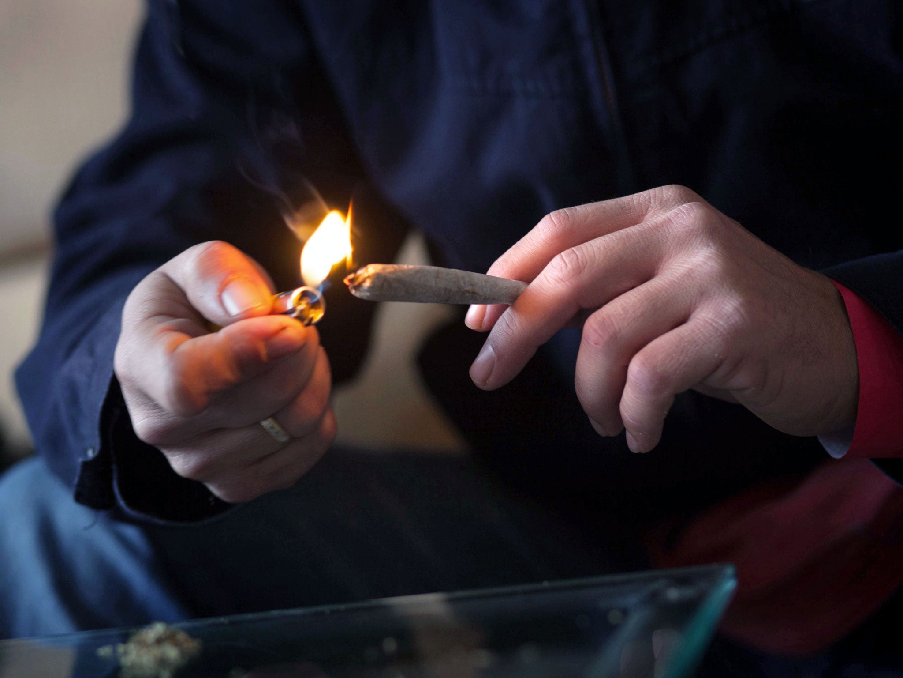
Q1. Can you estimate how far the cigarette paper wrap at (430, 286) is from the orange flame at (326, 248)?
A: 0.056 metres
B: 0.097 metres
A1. A

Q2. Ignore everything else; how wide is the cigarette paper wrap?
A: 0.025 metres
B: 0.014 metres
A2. B

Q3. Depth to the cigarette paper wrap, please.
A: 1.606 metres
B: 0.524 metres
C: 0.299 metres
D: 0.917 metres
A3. C

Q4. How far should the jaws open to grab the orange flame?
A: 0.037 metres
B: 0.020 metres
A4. B

